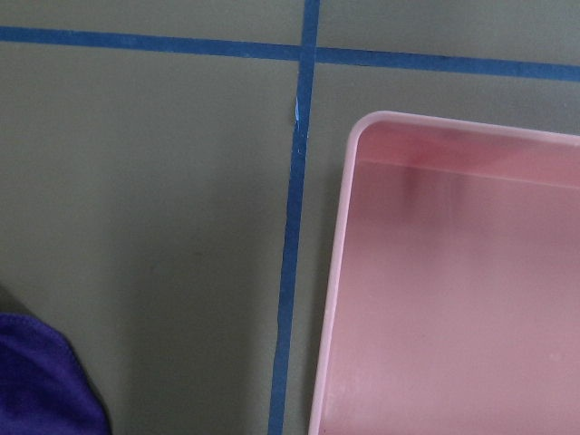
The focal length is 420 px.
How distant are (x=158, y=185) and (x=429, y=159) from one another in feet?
0.59

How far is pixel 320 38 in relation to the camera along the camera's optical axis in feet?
0.91

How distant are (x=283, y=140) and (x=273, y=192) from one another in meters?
0.04

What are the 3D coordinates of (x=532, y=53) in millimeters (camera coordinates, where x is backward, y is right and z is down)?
(-271, 157, -106)

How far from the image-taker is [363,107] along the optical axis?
10.95 inches

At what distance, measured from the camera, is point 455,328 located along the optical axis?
0.28 m

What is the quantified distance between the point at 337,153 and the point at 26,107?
217 mm

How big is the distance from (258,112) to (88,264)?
6.23 inches

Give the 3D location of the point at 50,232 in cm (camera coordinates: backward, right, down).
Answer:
(-29.2, -16.8, 1.1)

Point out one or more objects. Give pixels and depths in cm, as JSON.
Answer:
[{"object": "pink tray", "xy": [335, 272], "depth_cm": 18.1}]

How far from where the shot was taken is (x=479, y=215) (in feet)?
0.90

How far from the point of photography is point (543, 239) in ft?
0.90

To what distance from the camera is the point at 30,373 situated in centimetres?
28.5

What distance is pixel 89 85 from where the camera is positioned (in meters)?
0.29

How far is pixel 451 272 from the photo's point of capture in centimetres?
27.8
